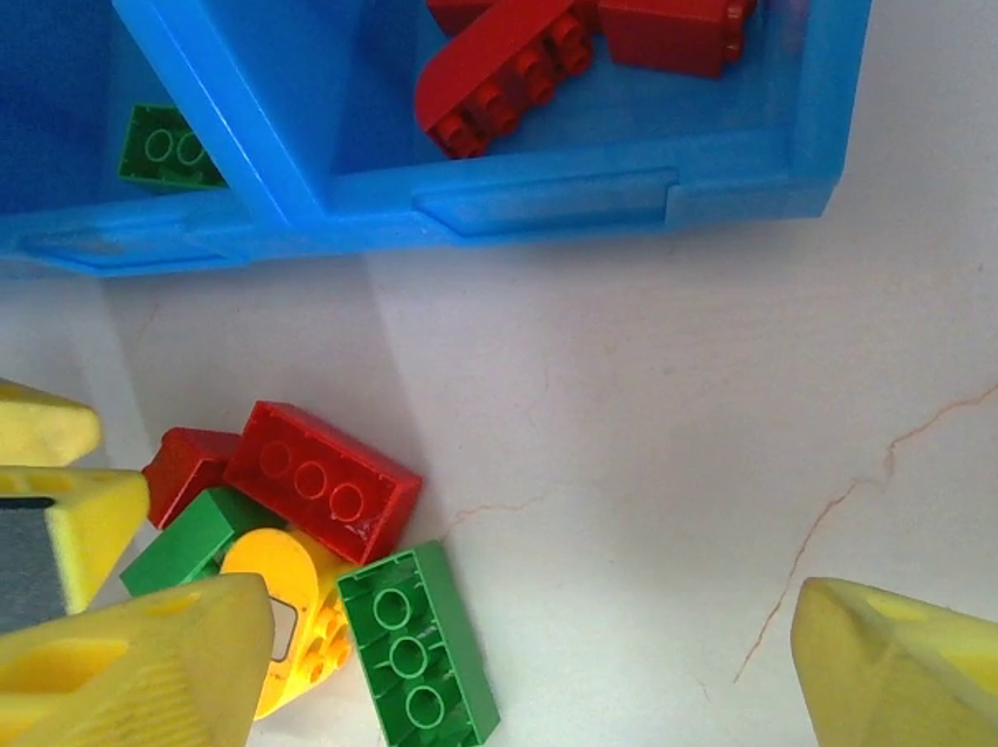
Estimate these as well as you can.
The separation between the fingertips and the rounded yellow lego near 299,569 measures 14 cm.
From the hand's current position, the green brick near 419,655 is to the left.
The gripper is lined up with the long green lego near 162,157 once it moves 15 cm left and 3 cm up.
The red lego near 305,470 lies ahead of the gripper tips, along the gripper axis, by 11 cm.
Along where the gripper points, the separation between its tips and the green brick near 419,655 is 8 cm.
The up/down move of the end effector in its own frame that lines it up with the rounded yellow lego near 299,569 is 8 cm down.
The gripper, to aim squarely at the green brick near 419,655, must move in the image down.
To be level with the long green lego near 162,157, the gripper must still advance 20 cm.
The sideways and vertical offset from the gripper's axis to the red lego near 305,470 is 8 cm left and 6 cm down.
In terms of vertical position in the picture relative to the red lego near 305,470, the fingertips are further down.
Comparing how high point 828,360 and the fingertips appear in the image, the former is higher.
